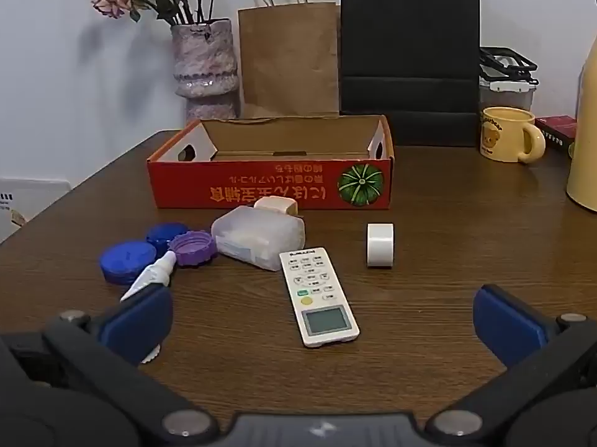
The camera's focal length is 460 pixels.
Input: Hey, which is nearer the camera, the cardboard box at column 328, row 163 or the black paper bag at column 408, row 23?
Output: the cardboard box
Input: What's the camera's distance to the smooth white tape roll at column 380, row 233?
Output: 45.1 cm
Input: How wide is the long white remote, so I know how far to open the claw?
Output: 4.6 cm
